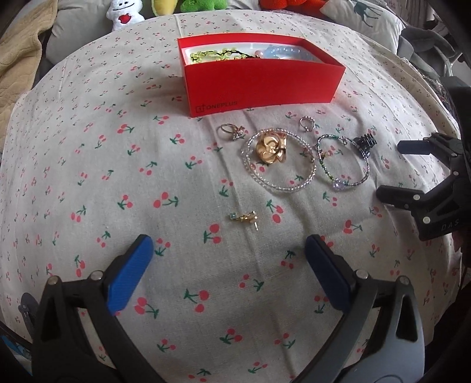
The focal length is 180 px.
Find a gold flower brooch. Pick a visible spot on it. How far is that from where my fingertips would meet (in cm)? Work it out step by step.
Where the fingertips would meet: at (227, 233), depth: about 13.1 cm
Gold flower brooch: at (270, 147), depth: about 14.5 cm
Forward = object depth - fingertip depth = 14.5 - 13.1 = 1.4 cm
Right of the fingertips: about 3.6 cm
Down from the fingertips: about -6.6 cm
Straight-line distance = sqrt(forward^2 + right^2 + down^2) = sqrt(1.4^2 + 3.6^2 + (-6.6)^2) = 7.6 cm
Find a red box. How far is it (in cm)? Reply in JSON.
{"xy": [259, 85], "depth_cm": 15.1}
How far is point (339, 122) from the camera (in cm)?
16.7
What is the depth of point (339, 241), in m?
0.107
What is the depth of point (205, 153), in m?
0.141
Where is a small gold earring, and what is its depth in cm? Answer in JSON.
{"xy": [245, 218], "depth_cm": 11.6}
